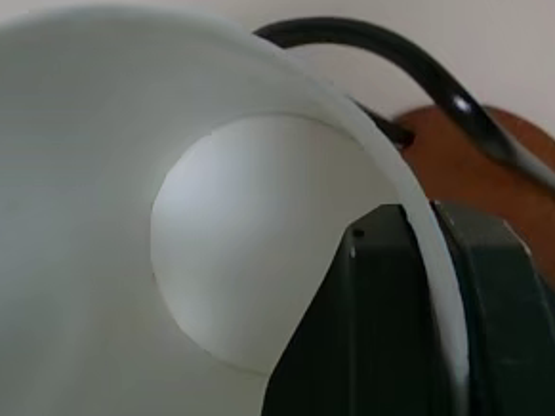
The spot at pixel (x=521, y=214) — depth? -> Depth: 254 mm.
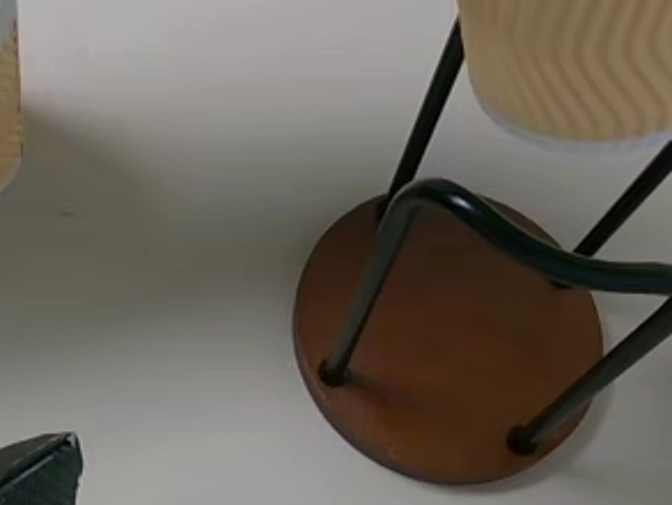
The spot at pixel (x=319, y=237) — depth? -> Depth: 325 mm.
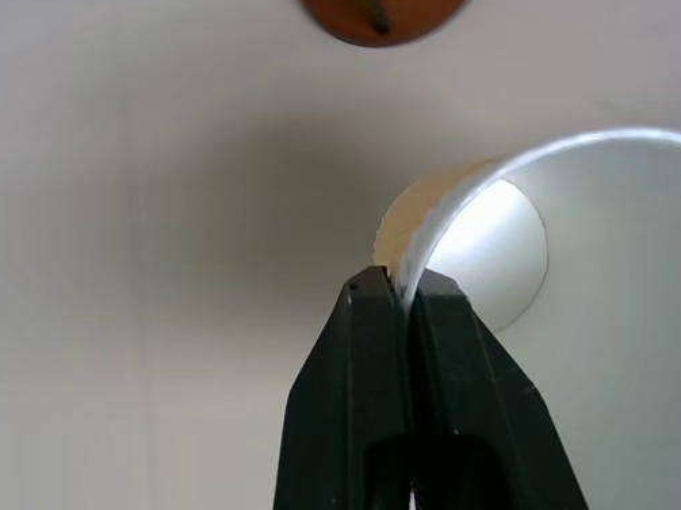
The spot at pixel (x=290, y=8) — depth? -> Depth: 304 mm.
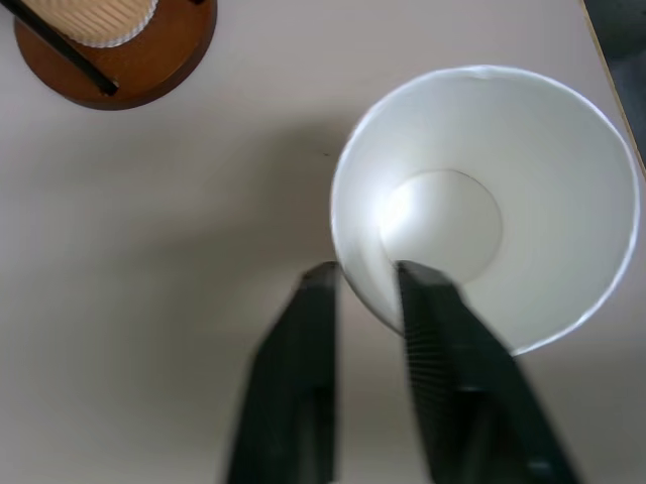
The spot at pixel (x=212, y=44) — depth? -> Depth: 220 mm.
